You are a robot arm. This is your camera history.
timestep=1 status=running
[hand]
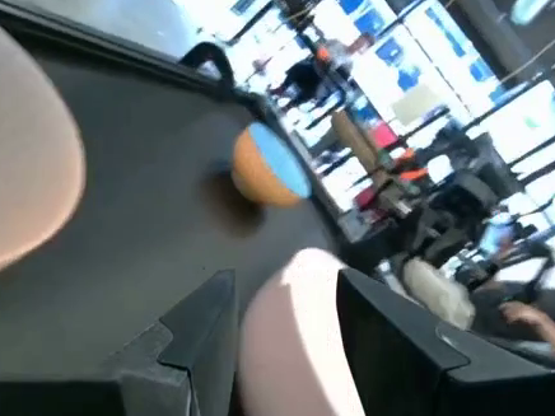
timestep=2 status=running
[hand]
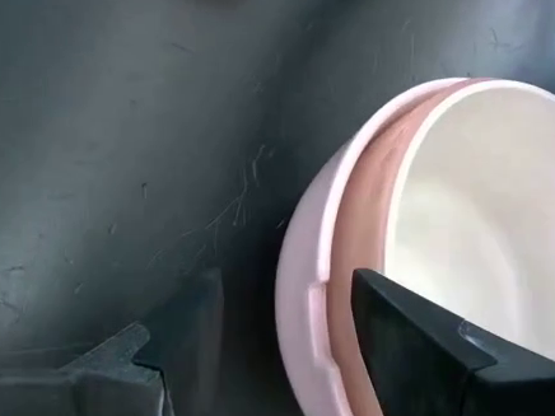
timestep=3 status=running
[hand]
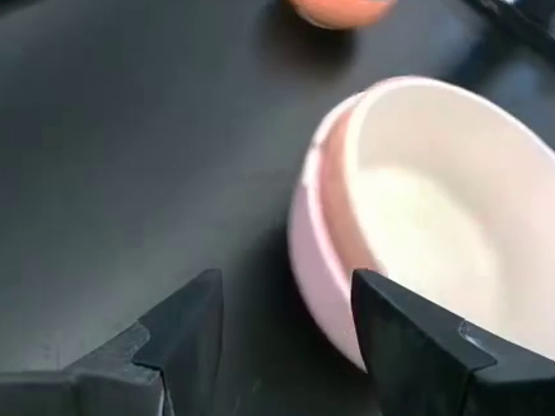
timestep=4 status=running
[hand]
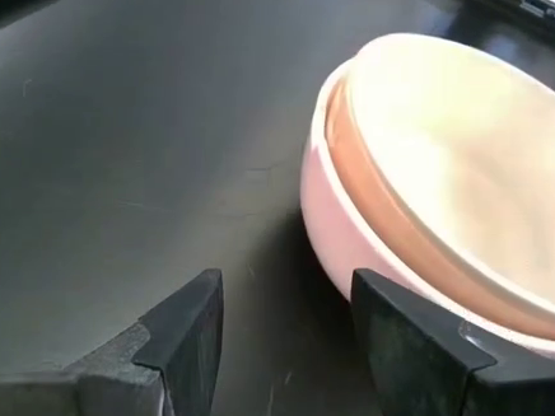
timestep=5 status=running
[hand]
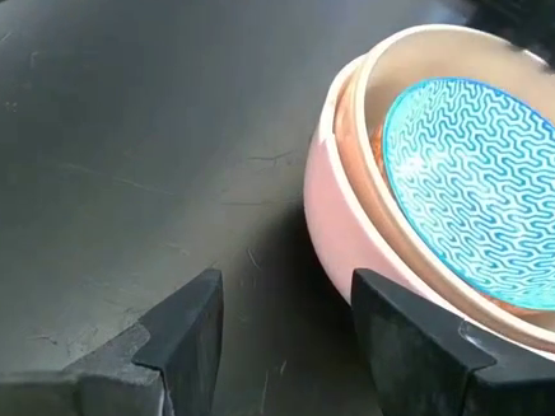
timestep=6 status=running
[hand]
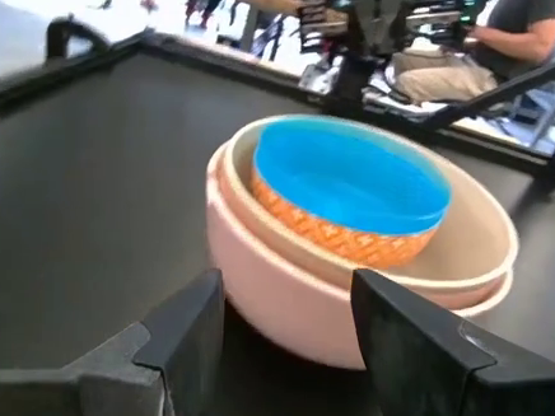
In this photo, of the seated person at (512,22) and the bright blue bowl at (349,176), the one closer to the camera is the bright blue bowl.
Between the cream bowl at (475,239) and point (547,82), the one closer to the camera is the cream bowl at (475,239).
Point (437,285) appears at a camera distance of 185 mm.
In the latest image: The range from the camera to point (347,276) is 184 mm.
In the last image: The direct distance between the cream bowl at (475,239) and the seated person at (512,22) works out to 1627 mm.
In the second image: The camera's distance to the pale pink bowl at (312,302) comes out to 119 mm.
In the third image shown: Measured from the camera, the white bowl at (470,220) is 271 mm away.
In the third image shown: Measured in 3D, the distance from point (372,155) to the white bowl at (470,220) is 83 mm.
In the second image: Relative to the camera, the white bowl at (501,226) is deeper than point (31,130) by 56 mm.
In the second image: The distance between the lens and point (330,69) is 237 mm.
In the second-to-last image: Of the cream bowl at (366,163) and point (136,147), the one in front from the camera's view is the cream bowl at (366,163).
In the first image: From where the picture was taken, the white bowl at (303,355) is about 222 mm away.
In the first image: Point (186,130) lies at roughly 515 mm from the camera.
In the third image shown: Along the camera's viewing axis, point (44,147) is 248 mm out.
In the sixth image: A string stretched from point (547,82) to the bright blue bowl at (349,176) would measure 493 mm.
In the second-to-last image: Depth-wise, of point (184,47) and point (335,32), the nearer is point (184,47).
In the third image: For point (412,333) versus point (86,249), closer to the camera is point (412,333).
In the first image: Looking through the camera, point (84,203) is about 296 mm away.
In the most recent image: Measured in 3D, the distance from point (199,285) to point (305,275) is 96 mm.
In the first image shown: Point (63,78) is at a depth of 372 mm.
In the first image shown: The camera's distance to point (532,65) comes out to 3069 mm.
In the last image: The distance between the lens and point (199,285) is 94 mm.
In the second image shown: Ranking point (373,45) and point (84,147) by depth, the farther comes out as point (373,45).
